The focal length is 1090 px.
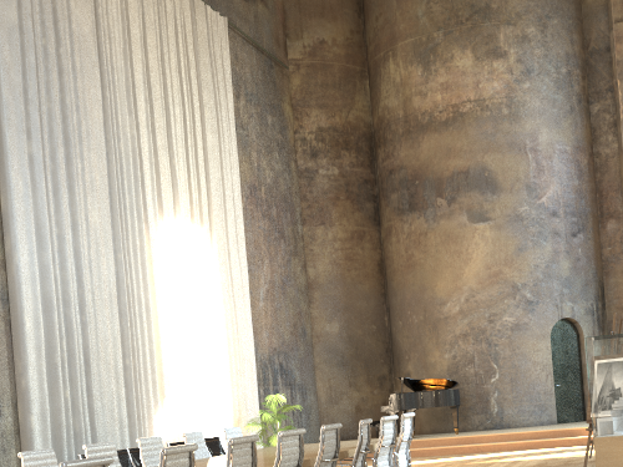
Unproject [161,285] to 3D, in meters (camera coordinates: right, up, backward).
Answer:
(-2.37, -0.84, -17.62)

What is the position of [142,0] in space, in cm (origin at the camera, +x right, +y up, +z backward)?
(-267, 363, -1855)

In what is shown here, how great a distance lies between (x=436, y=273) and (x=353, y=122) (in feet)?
14.4

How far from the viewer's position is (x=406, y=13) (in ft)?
82.3

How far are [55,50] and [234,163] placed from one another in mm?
6105

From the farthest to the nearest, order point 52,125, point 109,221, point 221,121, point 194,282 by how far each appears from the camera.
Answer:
point 221,121, point 194,282, point 109,221, point 52,125

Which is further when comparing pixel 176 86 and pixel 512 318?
pixel 512 318

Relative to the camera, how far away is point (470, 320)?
2352 cm

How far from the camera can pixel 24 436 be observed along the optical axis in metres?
13.6

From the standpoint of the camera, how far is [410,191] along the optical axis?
2471cm

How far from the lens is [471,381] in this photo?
23.3 m

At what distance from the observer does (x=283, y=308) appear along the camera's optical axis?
23330 mm

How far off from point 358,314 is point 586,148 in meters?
6.29

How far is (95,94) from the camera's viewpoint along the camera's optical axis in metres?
16.6

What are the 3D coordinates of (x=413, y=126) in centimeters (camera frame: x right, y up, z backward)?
(225, 231, -2476)

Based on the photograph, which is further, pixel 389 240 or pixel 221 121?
pixel 389 240

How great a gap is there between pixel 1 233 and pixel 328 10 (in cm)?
1399

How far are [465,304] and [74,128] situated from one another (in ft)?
34.8

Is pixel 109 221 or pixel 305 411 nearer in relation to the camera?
pixel 109 221

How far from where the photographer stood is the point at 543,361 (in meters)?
23.2

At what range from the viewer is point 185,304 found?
18.3 metres

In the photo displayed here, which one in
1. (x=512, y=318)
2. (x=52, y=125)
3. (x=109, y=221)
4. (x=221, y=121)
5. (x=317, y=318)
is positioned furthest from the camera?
(x=317, y=318)

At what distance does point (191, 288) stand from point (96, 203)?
3.11 m
